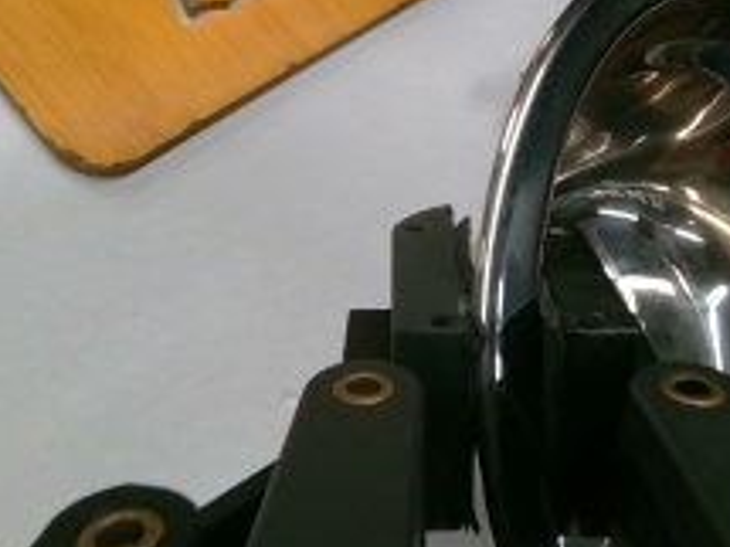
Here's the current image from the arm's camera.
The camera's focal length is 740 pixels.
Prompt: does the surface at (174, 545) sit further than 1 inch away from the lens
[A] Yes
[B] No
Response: [A]

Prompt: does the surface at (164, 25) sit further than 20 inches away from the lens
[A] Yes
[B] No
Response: [B]

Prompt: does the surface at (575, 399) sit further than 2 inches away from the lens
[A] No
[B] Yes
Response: [B]

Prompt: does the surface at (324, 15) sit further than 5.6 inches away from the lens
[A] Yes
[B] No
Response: [A]

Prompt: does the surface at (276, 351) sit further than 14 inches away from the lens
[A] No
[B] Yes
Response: [A]

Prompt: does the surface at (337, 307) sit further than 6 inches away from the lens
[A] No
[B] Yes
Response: [B]

